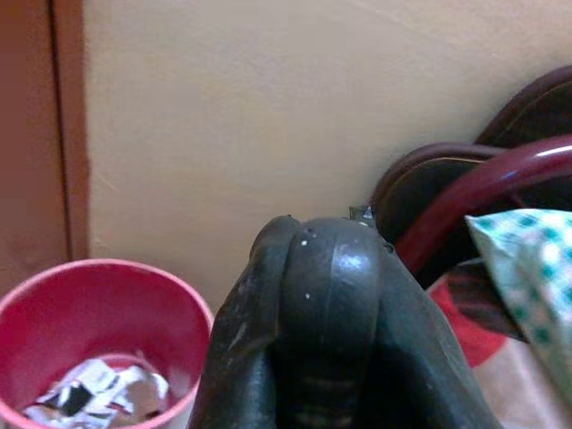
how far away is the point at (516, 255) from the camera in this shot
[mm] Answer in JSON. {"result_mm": 385}
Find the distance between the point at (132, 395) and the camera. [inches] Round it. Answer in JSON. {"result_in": 28}
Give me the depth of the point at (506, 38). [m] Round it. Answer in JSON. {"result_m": 0.43}
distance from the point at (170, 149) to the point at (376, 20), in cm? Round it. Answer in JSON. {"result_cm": 31}
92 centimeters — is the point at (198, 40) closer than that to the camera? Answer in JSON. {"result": true}
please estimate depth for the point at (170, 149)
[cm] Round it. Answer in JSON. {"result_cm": 53}
